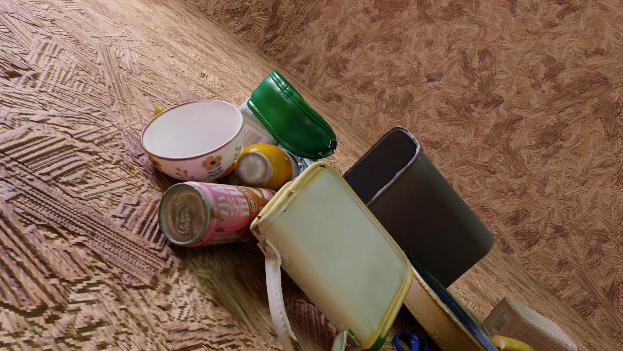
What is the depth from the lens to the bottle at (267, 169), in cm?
59.0
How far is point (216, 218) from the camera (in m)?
0.417
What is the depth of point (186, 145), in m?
0.481
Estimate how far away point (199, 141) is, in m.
0.585
